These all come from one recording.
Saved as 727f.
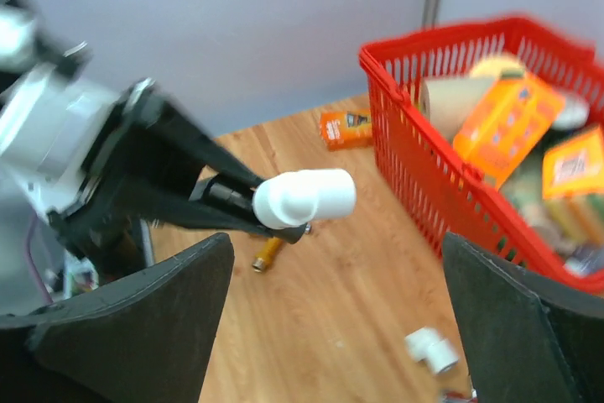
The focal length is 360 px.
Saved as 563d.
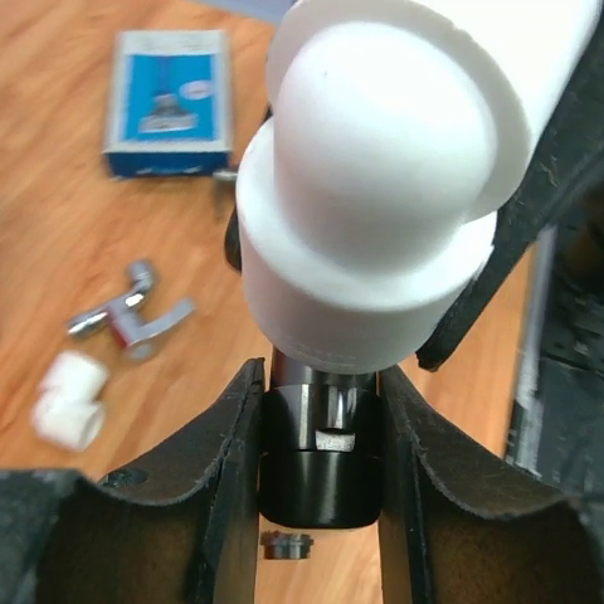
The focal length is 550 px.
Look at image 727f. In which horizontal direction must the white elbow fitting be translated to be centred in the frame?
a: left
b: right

a

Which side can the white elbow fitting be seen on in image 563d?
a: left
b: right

a

